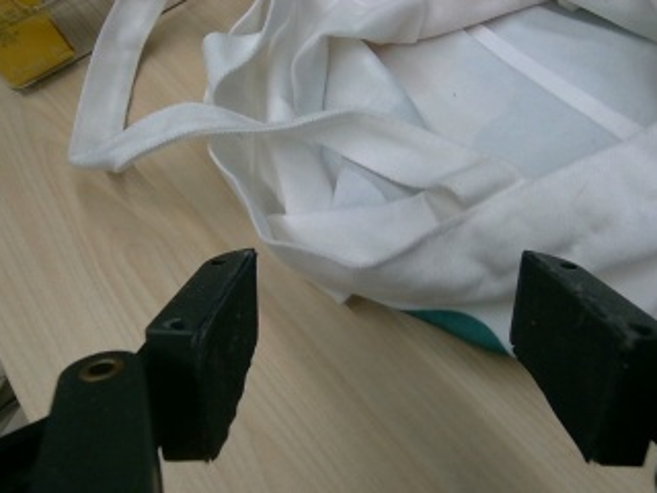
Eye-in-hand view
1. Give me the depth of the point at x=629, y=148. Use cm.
14
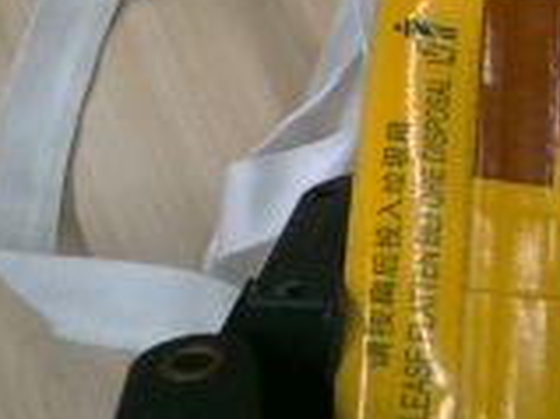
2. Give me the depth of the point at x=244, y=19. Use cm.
28
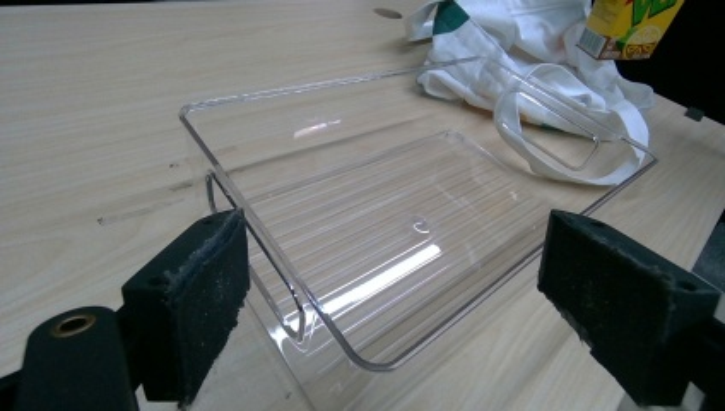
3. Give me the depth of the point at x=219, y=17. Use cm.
46
